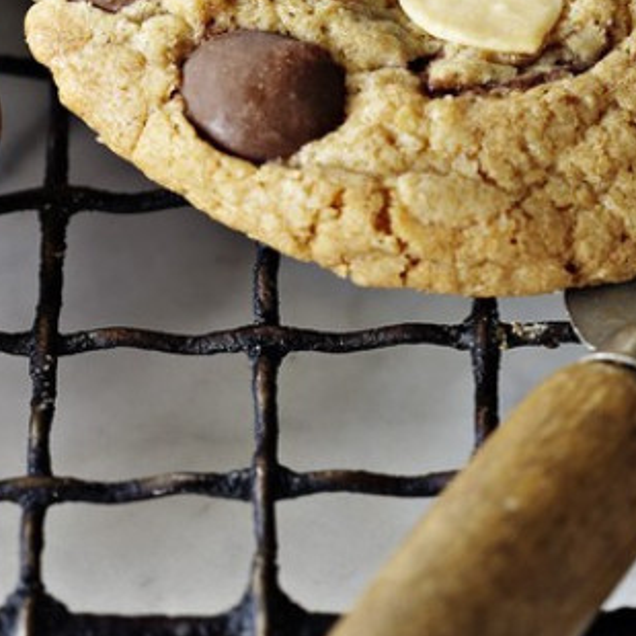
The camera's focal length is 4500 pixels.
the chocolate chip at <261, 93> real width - 0.6 inches
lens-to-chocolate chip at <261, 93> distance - 17.1 inches
